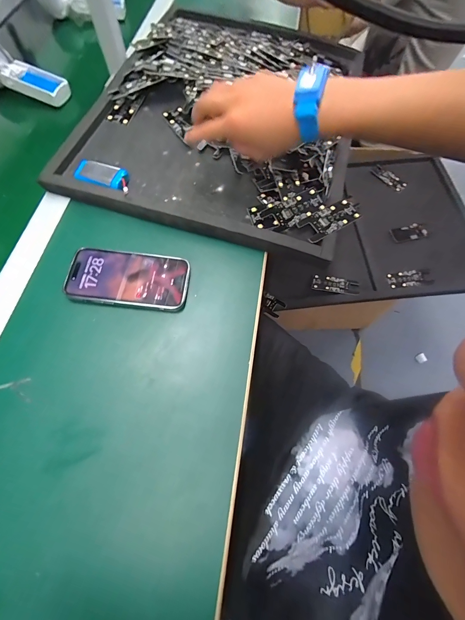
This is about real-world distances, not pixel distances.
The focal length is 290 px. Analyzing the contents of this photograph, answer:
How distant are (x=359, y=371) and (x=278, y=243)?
83.4 centimetres

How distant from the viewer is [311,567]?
284mm

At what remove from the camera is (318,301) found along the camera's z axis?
627mm

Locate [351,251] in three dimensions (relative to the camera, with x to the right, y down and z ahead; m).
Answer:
(0.263, -0.129, 0.633)

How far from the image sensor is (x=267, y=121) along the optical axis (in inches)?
12.55

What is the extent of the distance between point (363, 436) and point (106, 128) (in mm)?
607

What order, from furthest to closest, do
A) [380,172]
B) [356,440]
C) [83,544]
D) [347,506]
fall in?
[380,172]
[356,440]
[347,506]
[83,544]

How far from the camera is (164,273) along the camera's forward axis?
37.1cm

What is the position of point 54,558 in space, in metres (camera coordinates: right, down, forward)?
(-0.163, 0.229, 0.263)

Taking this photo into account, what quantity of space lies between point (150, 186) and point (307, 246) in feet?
0.81

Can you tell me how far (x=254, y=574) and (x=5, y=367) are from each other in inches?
14.70

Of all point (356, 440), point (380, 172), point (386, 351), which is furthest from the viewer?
point (386, 351)

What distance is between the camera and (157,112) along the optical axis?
49.2cm

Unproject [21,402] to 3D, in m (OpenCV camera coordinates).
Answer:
(-0.229, 0.100, 0.310)

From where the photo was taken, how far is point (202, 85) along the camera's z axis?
0.47 m

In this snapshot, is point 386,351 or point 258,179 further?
point 386,351

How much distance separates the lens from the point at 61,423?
313 mm

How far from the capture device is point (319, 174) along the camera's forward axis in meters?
0.45

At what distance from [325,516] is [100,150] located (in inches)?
23.89

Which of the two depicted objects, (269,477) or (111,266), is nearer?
(111,266)

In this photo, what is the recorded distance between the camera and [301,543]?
1.137ft

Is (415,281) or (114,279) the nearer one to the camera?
(114,279)

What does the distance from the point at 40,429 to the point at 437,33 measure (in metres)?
1.03
